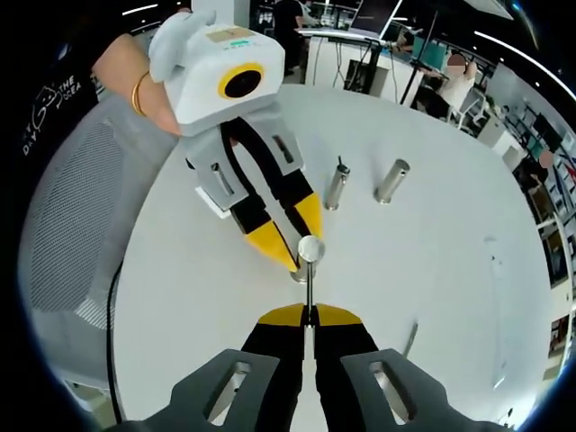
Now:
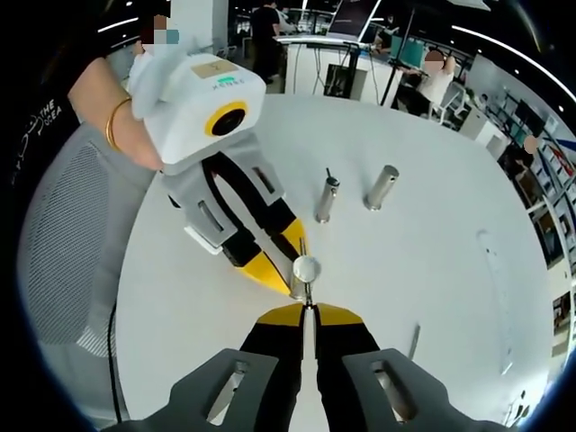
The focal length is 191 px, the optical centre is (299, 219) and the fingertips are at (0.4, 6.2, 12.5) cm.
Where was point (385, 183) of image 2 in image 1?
[396, 177]
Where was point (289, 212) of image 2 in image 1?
[306, 185]
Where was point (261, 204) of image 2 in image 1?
[277, 173]
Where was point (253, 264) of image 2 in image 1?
[260, 232]
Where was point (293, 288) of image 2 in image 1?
[299, 267]
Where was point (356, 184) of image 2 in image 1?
[368, 177]
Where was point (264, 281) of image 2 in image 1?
[270, 252]
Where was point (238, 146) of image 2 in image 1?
[258, 113]
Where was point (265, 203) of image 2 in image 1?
[280, 173]
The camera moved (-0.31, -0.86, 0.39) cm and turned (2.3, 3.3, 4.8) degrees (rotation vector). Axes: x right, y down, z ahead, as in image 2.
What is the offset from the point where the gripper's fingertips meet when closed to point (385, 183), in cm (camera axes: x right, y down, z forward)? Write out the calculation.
Match in image 1: (396, 177)
Lens distortion: too large to triangulate
Depth: about 20.2 cm
Right of the camera: about 10.0 cm
Down from the camera: about -4.2 cm
From the fingertips = (right, down, depth) - fingertips = (10.0, -4.2, 20.2) - (0.4, 6.2, 12.5) = (9.6, -10.4, 7.7) cm
Between the fingers? no
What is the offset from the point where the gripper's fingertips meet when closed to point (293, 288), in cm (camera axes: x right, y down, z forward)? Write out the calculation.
Match in image 1: (299, 267)
Lens distortion: too large to triangulate
Depth: about 15.7 cm
Right of the camera: about -0.5 cm
Down from the camera: about 5.9 cm
From the fingertips = (right, down, depth) - fingertips = (-0.5, 5.9, 15.7) - (0.4, 6.2, 12.5) = (-0.9, -0.3, 3.2) cm
Between the fingers? no
